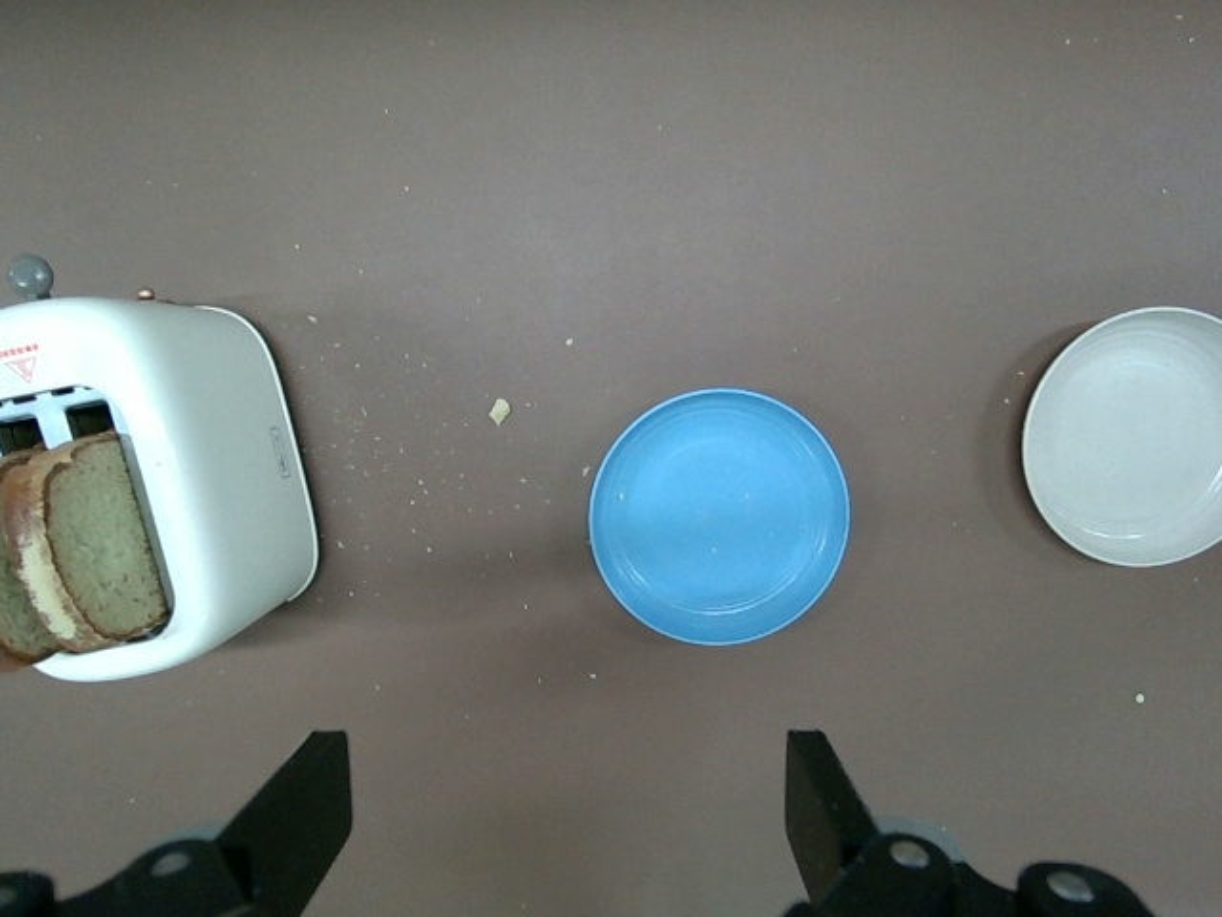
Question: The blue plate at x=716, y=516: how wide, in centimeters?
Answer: 20.0 centimeters

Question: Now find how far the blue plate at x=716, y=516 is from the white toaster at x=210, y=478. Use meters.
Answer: 0.351 meters

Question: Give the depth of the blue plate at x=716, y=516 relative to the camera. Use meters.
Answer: 0.578 meters

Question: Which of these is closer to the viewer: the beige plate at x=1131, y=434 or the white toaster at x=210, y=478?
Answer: The white toaster

